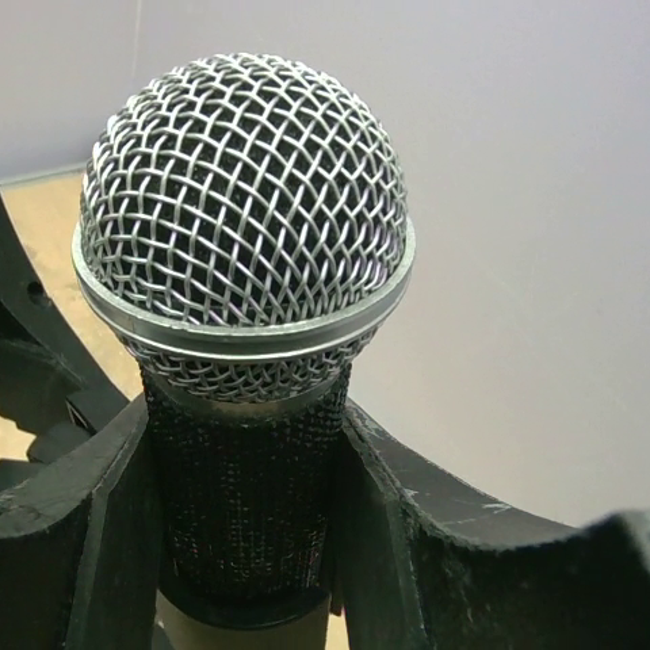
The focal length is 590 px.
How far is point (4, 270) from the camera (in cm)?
16.5
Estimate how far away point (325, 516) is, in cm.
12.1
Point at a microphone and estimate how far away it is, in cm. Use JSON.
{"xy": [245, 236], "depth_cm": 7.6}
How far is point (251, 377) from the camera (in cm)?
8.5
